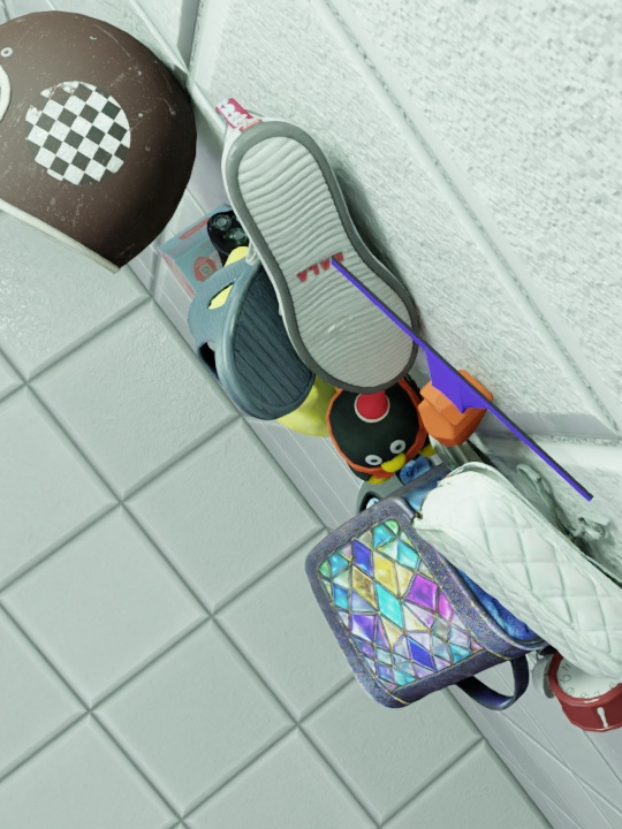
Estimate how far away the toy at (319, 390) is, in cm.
108.9
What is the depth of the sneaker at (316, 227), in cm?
82.5
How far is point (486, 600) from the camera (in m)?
1.068
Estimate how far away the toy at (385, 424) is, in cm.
98.7
